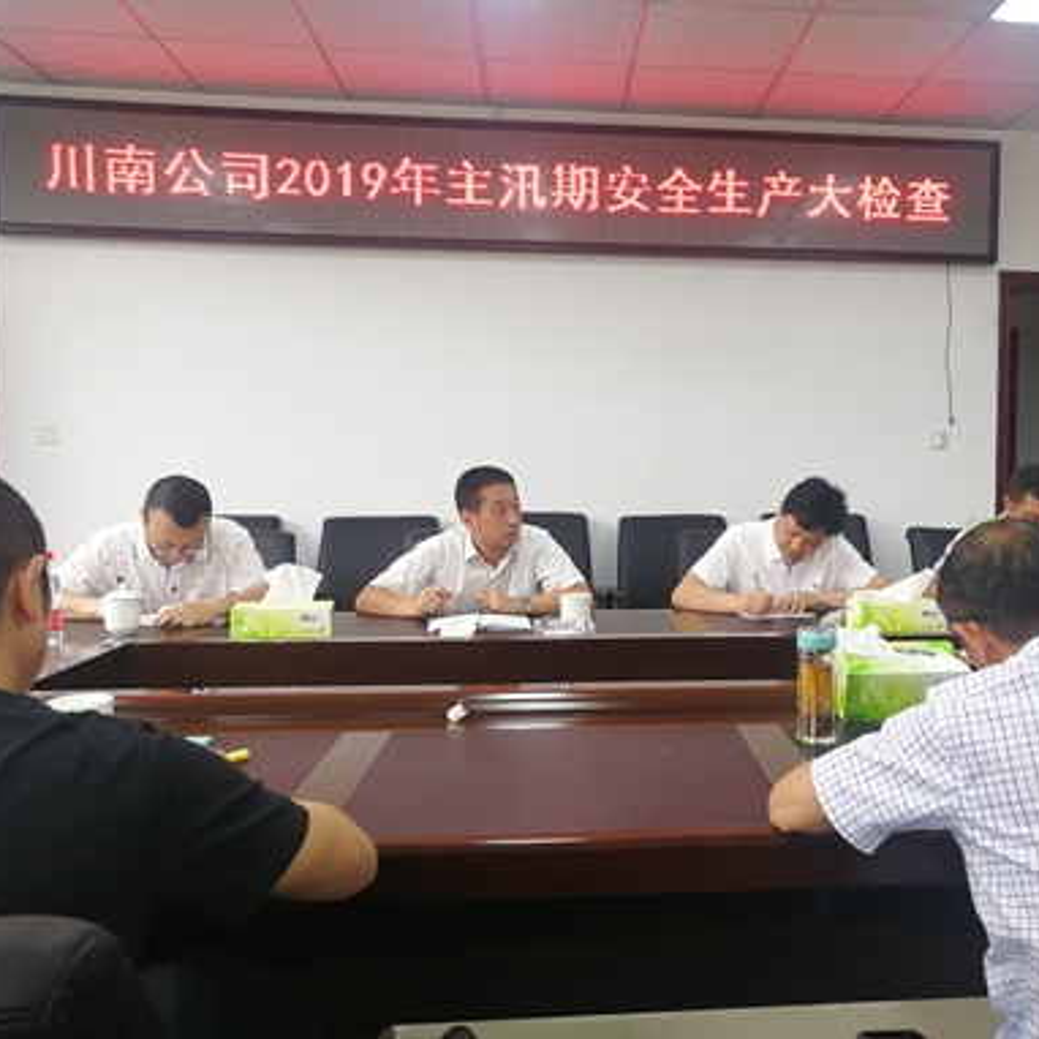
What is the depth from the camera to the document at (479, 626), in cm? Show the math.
Opposite edges: (427, 628), (532, 623)
Real size across the view ~ 26.2 cm
Size in the image = sqrt((532 - 427)**2 + (628 - 623)**2) = 105 px
Focal length ~ 1080 px
Depth = focal length * real size / size in the image = 1080 * 26.2 / 105 = 269.5 cm
